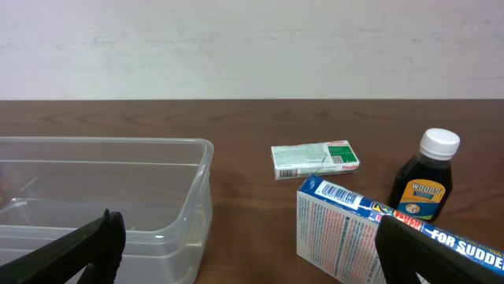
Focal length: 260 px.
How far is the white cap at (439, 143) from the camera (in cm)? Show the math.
True size ≈ 3.1 cm
Opposite edges: (434, 159), (444, 129)
Apparent size = √((444 − 434)² + (159 − 129)²) = 32 px
Distance from the camera = focal length × true size ÷ apparent size = 260 × 3.1 ÷ 32 = 25.2 cm
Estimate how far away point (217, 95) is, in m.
0.60
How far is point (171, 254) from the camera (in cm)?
19.7
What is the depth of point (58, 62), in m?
0.60
